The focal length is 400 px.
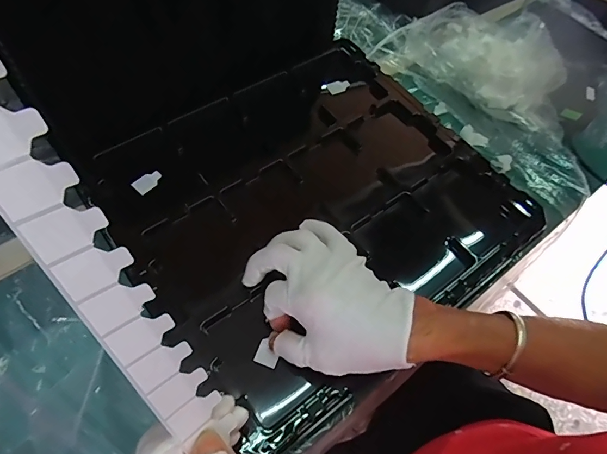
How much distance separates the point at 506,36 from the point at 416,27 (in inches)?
5.69

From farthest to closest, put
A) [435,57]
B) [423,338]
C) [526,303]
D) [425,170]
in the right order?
1. [526,303]
2. [435,57]
3. [425,170]
4. [423,338]

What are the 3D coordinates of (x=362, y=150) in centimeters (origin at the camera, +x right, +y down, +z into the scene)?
(6.6, -8.5, 44.9)

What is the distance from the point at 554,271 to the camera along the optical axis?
1.249 m

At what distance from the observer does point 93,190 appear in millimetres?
384

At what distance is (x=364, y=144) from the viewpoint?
45.1cm

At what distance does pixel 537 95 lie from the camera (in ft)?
1.771

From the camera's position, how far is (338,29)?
631mm

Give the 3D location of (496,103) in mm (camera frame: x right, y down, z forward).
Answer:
(249, -159, 522)

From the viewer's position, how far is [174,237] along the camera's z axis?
375 mm

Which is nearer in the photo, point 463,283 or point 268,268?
point 268,268

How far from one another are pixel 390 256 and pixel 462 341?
0.530ft

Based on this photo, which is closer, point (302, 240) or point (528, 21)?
point (302, 240)

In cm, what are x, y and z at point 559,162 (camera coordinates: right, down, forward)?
(30.7, -7.8, 48.5)

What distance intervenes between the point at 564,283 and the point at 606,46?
0.836 metres

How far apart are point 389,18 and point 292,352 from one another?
0.533 metres

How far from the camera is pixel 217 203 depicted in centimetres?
39.1

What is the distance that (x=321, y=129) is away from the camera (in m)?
0.459

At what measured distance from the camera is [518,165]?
519 millimetres

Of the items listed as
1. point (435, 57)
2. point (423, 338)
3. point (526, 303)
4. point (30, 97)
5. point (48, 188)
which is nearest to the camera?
point (48, 188)

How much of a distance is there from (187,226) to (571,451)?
0.343 metres

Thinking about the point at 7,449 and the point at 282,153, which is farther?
the point at 282,153

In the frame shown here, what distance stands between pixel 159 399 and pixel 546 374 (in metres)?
0.280
